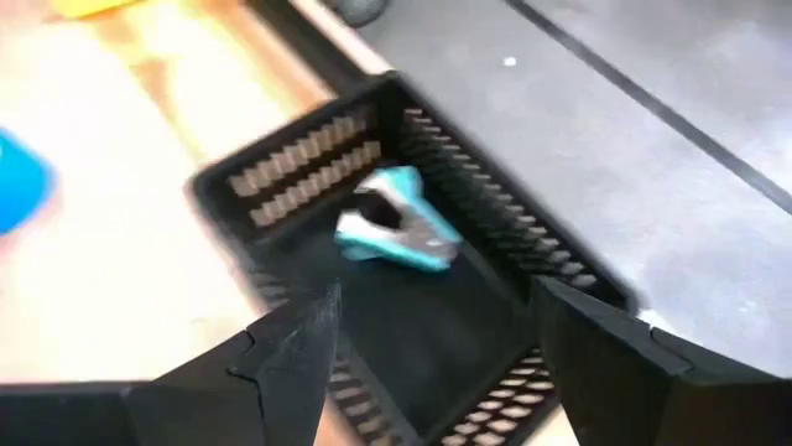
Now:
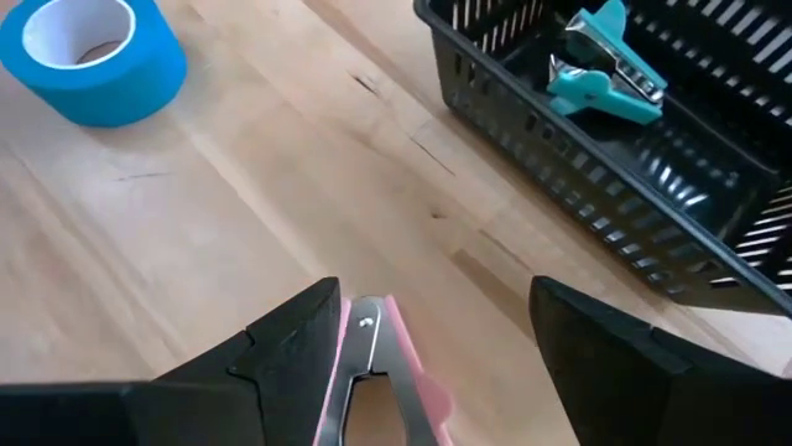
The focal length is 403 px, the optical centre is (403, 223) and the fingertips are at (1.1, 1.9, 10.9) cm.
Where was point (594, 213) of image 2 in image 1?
[353, 377]
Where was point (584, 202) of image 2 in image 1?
[355, 356]
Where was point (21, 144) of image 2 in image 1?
out of view
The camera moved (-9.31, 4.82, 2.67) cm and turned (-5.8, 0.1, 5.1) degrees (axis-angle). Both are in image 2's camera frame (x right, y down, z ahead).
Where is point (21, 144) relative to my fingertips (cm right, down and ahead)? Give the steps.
Match in image 1: out of view, so can't triangulate
Estimated depth ≈ 16.7 cm
Right of the camera ≈ -16.1 cm
Down from the camera ≈ -3.3 cm
Offset = (right, down, depth) - fingertips = (-16.1, -3.3, 16.7) - (1.1, 1.9, 10.9) = (-17.2, -5.2, 5.8) cm
Would closing now pinch that exact spot? no
